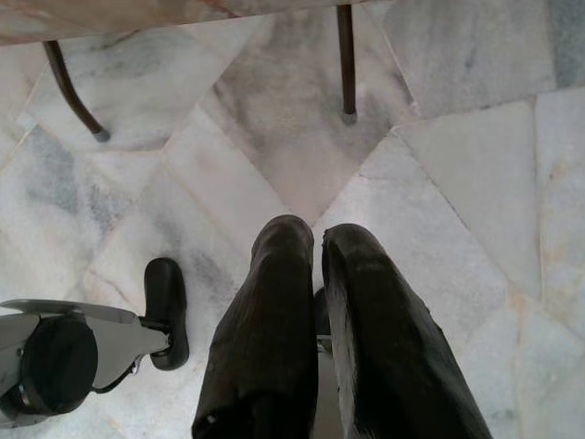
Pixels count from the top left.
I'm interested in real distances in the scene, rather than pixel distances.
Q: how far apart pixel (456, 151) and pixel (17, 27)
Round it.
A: about 66 cm
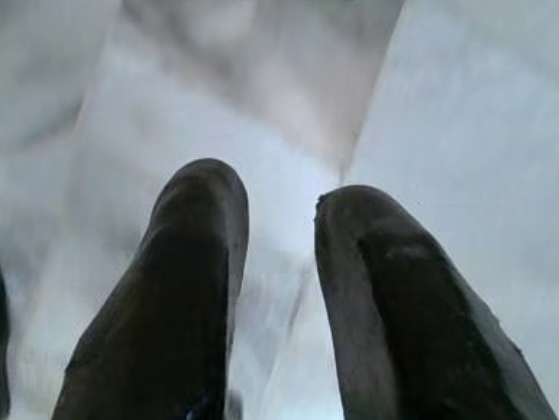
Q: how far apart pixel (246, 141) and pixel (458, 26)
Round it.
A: about 28 cm
